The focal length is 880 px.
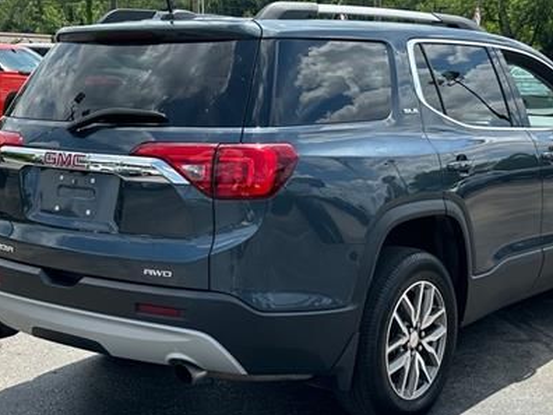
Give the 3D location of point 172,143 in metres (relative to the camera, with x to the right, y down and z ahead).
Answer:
(-0.40, -0.25, 3.44)

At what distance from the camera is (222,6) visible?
6047cm

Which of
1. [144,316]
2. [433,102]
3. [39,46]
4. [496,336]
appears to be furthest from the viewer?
[39,46]

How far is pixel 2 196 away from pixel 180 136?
1.09 metres

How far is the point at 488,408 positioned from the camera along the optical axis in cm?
421

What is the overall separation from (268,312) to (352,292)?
15.7 inches

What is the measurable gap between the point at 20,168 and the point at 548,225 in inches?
113

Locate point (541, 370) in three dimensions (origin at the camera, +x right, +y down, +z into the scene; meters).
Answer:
(1.43, 0.88, 4.69)

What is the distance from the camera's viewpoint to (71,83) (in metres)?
3.98

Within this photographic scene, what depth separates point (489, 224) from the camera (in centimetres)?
442

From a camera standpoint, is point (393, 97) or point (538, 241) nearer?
point (393, 97)

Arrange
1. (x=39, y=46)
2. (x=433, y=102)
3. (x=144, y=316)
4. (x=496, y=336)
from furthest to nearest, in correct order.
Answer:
1. (x=39, y=46)
2. (x=496, y=336)
3. (x=433, y=102)
4. (x=144, y=316)

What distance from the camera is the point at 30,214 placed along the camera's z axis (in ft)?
12.7

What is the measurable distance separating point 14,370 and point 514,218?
285 cm

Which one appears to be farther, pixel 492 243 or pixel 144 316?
pixel 492 243

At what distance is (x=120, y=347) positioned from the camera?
11.6 ft

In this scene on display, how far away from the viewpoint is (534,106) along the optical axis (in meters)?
5.10

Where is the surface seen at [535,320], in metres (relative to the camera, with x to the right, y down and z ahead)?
(1.67, 0.73, 5.62)

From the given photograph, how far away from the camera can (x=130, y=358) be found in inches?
141

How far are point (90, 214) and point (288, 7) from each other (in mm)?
1473

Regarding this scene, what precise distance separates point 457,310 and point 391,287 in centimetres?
72

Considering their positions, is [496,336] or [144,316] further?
[496,336]

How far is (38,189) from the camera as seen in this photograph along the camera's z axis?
152 inches
